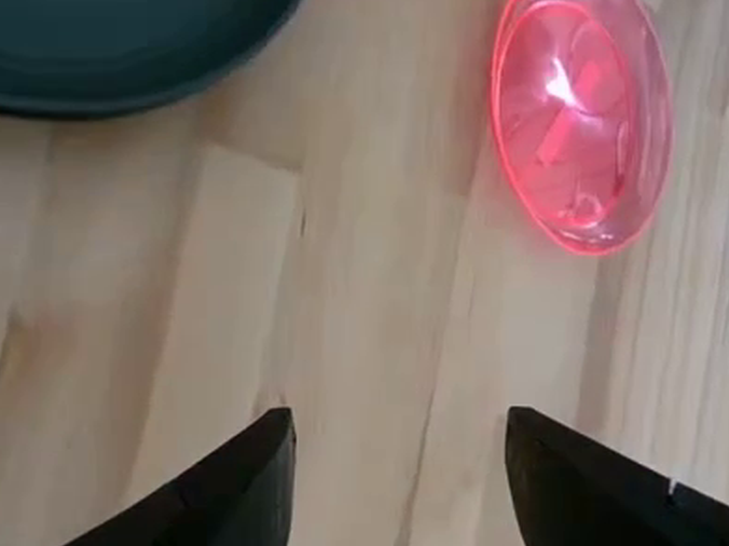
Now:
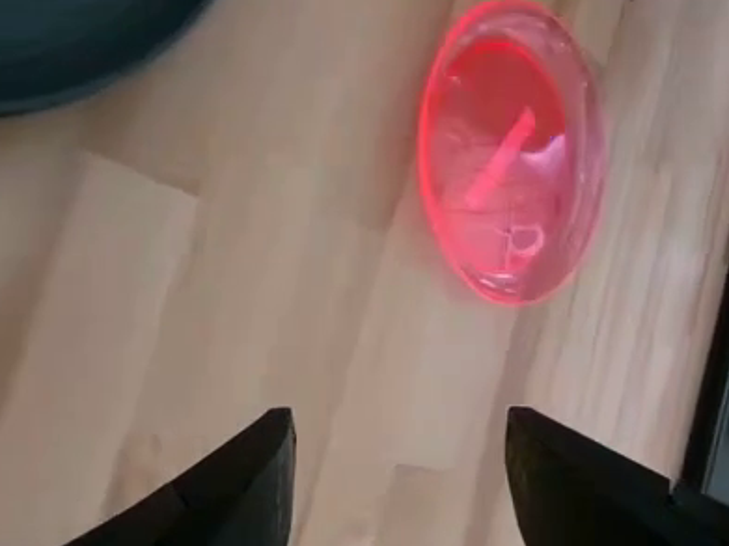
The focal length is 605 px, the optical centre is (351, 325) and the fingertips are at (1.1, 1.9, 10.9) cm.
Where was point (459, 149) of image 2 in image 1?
[527, 108]
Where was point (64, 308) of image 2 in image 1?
[196, 284]
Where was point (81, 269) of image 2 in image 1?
[206, 247]
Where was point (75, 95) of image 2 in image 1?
[189, 91]
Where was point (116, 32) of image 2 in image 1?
[222, 31]
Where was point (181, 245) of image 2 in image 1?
[289, 221]
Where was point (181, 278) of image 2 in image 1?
[292, 250]
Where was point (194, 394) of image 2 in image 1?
[312, 355]
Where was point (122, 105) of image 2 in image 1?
[229, 97]
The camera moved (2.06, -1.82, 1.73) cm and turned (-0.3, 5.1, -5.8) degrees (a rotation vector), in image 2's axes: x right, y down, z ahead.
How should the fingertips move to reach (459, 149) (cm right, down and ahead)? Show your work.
Match in image 1: (527, 108)
Lens distortion: small
With the camera's turn undone = (527, 108) rotated by (0.3, -5.1, 5.8) degrees = (491, 125)
Parallax in x = 491 − 459 = 32 px
Pixels from centre = 491 − 351 = 140 px
Depth = (focal length × move right − pixels from centre × move ahead) ÷ parallax = (605 × 2.06 − 140 × 1.73) ÷ 32 = (1246.3 − 242.2) ÷ 32 = 1004.1 ÷ 32 = 31.4 cm
Right of the camera = (x − centre x) × depth ÷ focal length = (459 − 351) × 31.4 ÷ 605 = 5.6 cm
Down from the camera = (y − centre y) × depth ÷ focal length = (149 − 325) × 31.4 ÷ 605 = -9.1 cm
From the fingertips = (right, down, depth) − fingertips = (5.6, -9.1, 31.4) − (1.1, 1.9, 10.9) = (4.5, -11.0, 20.5) cm
Would the fingertips close on that exact spot? no
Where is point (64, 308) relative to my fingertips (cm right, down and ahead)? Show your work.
Match in image 1: (196, 284)
Lens distortion: small
With the camera's turn undone = (196, 284) rotated by (0.3, -5.1, 5.8) degrees = (142, 261)
Parallax in x = 142 − 64 = 78 px
Pixels from centre = 142 − 351 = -209 px
Depth = (focal length × move right − pixels from centre × move ahead) ÷ parallax = (605 × 2.06 − (-209) × 1.73) ÷ 78 = (1246.3 − (-361.57)) ÷ 78 = 1607.87 ÷ 78 = 20.6 cm
Right of the camera = (x − centre x) × depth ÷ focal length = (64 − 351) × 20.6 ÷ 605 = -9.8 cm
Down from the camera = (y − centre y) × depth ÷ focal length = (308 − 325) × 20.6 ÷ 605 = -0.6 cm
From the fingertips = (right, down, depth) − fingertips = (-9.8, -0.6, 20.6) − (1.1, 1.9, 10.9) = (-10.9, -2.5, 9.7) cm
Would the fingertips close on that exact spot? no
